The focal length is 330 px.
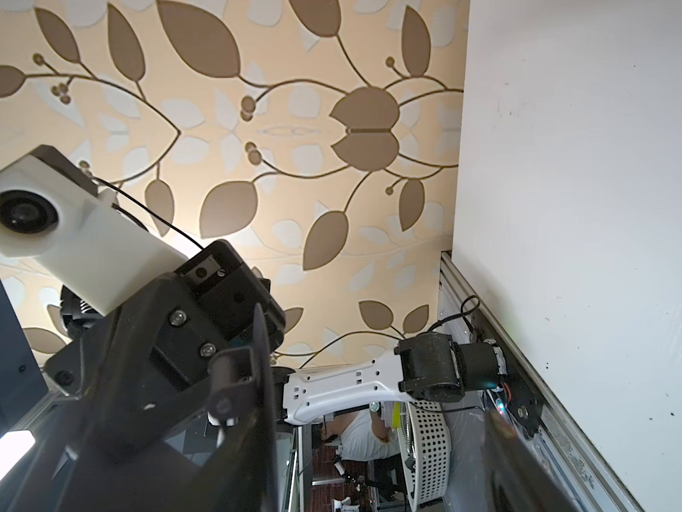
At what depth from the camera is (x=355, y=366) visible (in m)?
0.51

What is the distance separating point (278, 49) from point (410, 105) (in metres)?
0.27

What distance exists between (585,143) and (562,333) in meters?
0.19

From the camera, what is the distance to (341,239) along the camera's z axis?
0.75 m

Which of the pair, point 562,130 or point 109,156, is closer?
point 562,130

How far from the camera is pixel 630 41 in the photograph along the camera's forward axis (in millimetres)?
235

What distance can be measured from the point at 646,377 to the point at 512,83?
1.152 feet

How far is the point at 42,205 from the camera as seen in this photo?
0.553ft

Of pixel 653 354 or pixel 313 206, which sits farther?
pixel 313 206

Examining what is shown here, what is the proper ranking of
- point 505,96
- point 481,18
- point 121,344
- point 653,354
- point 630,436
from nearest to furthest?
point 121,344 < point 653,354 < point 630,436 < point 505,96 < point 481,18

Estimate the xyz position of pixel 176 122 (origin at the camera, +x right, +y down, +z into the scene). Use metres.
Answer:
(-0.311, -0.240, 0.664)

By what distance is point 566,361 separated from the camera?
1.113ft

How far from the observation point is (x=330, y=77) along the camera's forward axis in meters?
0.63

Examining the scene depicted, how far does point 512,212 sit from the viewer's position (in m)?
0.43

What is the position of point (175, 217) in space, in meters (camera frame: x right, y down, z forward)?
(-0.344, -0.078, 0.736)

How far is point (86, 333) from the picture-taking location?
0.18 meters

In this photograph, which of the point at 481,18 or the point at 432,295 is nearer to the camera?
the point at 481,18

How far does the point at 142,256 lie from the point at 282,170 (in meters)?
0.53

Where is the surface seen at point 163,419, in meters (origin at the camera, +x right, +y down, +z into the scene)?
(-0.066, 0.058, 0.136)

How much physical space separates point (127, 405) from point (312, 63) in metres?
0.62

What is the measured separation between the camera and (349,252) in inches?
30.09

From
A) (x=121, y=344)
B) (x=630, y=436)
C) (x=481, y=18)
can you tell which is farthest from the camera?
(x=481, y=18)

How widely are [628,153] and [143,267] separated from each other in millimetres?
356
